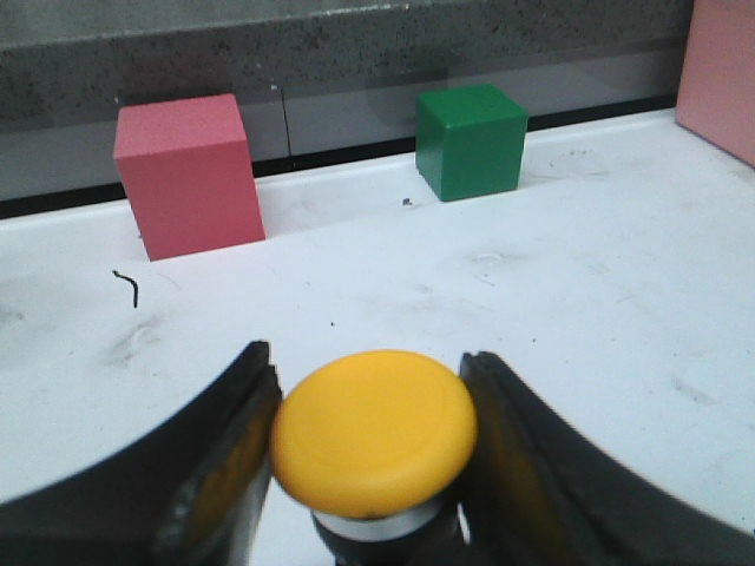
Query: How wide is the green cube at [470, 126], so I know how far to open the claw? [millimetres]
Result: 62 mm
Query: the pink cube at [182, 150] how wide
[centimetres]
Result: 5.7 cm
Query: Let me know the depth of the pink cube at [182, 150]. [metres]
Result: 0.265 m
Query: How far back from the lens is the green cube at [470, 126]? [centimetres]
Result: 30.8 cm
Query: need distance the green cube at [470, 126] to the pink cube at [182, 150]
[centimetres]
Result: 14.6 cm
